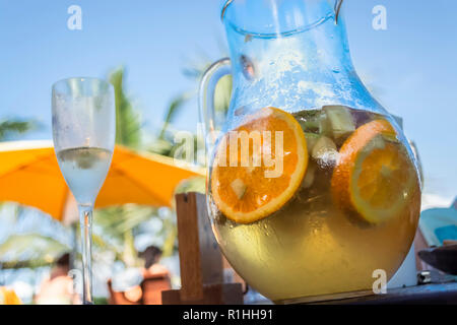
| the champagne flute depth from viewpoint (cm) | 61 |
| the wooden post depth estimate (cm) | 68 |
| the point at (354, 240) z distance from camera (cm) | 49 |
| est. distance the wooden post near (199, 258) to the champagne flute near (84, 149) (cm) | 15 |
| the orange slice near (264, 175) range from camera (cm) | 51 |
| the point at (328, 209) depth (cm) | 49 |
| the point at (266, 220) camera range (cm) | 49 |
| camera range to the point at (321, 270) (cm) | 49 |
